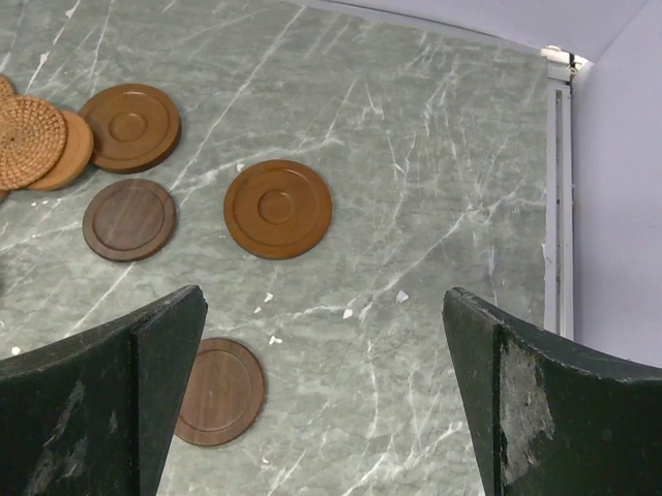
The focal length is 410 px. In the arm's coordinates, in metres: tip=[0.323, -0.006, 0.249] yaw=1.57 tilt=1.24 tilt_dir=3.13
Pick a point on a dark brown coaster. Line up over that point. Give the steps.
Dark brown coaster: at (223, 398)
Spot straight below the gripper: (319, 356)
Gap right in the image ≈ -0.083 m
Gap up in the image ≈ -0.038 m
Image right, in the arm's axes = (cos(yaw), sin(yaw)) = (cos(1.57), sin(1.57)) = (0.001, 1.000)
Image up, in the arm's axes = (-sin(yaw), cos(yaw)) = (-1.000, 0.001)
Move = gap right · image right + gap up · image up = -0.083 · (0.001, 1.000) + (-0.038) · (-1.000, 0.001) = (0.038, -0.083) m
Target = tip + move = (0.323, -0.006) + (0.038, -0.083) = (0.361, -0.089) m
Distance to move = √(0.038² + (-0.083)²) = 0.091 m
Lined up before the move (within 0.02 m)? 0.091 ≥ 0.02, so no
